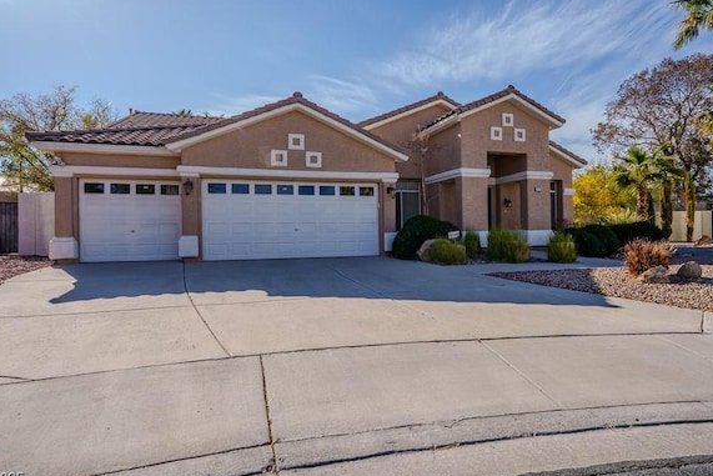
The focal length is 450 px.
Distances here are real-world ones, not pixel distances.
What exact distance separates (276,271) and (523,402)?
8.29 meters

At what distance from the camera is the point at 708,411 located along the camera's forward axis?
409 centimetres

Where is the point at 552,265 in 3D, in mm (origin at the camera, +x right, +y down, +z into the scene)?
(6021, 833, 13764)

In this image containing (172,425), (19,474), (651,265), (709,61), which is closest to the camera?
(19,474)

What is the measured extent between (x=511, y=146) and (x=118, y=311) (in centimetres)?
1520

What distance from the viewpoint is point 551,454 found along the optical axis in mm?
3397

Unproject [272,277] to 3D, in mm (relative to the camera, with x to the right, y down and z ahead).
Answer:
(-1981, 939, 10577)

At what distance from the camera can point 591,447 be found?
3.49 m

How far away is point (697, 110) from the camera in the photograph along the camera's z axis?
97.3ft

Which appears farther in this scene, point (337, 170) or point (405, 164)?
point (405, 164)

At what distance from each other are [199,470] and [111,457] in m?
0.67

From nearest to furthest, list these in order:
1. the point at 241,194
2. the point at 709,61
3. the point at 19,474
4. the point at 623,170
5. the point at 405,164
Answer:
the point at 19,474, the point at 241,194, the point at 405,164, the point at 623,170, the point at 709,61

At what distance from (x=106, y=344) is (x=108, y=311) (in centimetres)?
182

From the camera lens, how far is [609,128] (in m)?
32.6

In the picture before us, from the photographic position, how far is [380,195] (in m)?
15.7

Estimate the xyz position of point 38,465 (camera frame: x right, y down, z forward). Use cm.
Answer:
(-219, 156, 309)

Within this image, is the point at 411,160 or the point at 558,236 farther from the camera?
the point at 411,160

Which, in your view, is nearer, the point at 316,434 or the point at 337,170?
the point at 316,434

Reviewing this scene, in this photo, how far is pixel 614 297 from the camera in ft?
28.5

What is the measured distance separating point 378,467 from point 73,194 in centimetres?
1320

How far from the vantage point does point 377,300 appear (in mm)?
8105

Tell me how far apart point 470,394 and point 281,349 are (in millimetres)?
2249

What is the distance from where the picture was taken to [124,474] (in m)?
3.03
